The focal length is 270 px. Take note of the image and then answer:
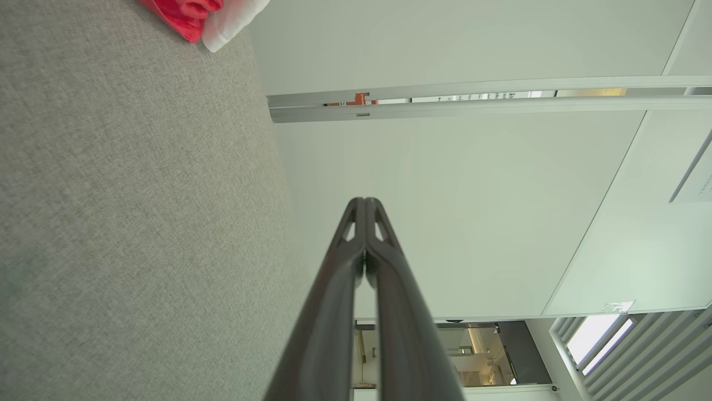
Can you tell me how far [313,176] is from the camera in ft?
2.704

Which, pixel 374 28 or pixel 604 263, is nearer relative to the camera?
pixel 374 28

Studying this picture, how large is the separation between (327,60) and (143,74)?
54.1 cm

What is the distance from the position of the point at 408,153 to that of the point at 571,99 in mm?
418

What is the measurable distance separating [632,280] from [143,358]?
57.13 inches

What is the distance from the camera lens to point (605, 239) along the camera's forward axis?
34.73 inches

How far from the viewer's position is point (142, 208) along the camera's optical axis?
16.6 cm

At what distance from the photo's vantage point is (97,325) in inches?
5.41

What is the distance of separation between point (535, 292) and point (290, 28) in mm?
1234

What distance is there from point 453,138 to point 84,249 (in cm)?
74.7

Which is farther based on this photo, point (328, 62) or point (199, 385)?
point (328, 62)

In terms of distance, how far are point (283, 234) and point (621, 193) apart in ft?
3.227

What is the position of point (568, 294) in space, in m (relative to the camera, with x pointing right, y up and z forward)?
(0.826, -0.397, 1.026)

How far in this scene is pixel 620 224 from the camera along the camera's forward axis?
33.33 inches

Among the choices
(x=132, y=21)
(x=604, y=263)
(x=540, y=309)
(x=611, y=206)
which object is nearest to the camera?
(x=132, y=21)

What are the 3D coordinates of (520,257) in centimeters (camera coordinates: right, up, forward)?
(58.7, -23.3, 95.6)

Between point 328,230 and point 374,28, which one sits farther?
point 328,230

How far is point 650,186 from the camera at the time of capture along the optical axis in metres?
0.763

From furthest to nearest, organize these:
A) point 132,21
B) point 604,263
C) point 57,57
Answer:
1. point 604,263
2. point 132,21
3. point 57,57

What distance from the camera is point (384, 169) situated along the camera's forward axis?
798 millimetres

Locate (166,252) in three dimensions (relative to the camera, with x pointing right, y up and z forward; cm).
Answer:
(-13.0, -4.1, 18.3)

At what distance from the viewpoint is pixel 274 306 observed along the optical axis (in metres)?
0.356

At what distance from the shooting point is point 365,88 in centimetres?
67.9
